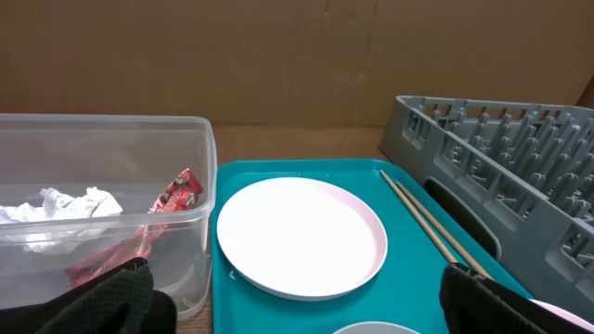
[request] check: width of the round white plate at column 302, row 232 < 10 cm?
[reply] Nope
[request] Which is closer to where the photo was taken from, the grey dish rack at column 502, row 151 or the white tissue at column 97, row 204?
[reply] The white tissue
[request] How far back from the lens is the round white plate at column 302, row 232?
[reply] Approx. 34.8 cm
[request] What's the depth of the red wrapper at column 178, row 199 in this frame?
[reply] Approx. 29.4 cm
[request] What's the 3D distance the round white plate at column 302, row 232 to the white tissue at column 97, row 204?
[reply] Approx. 21.4 cm
